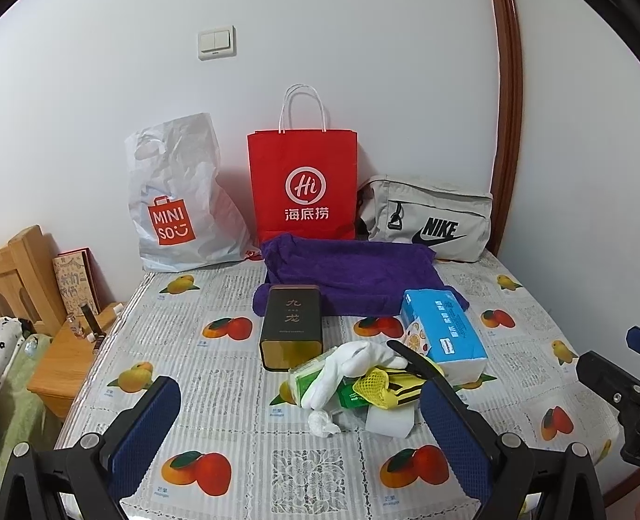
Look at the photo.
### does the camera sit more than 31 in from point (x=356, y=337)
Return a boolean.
False

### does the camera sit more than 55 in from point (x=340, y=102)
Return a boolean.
False

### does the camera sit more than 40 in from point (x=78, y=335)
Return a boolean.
False

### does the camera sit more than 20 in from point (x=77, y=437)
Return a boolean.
False

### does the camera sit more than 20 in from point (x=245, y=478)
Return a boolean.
False

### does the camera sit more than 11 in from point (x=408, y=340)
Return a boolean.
True

